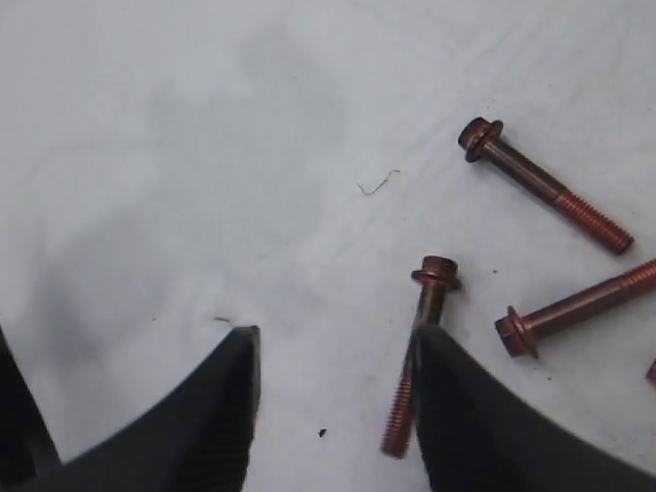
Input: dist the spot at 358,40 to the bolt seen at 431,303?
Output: It comes to 0.135 m.
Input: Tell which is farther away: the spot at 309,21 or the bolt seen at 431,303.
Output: My answer is the spot at 309,21.
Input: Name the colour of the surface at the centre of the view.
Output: The surface is a pale greyish white.
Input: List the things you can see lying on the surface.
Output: Flanged bolts and small bits of debris.
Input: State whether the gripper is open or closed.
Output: Open.
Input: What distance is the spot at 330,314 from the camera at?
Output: 0.230 m, roughly.
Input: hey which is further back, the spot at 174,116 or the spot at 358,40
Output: Farther: the spot at 174,116
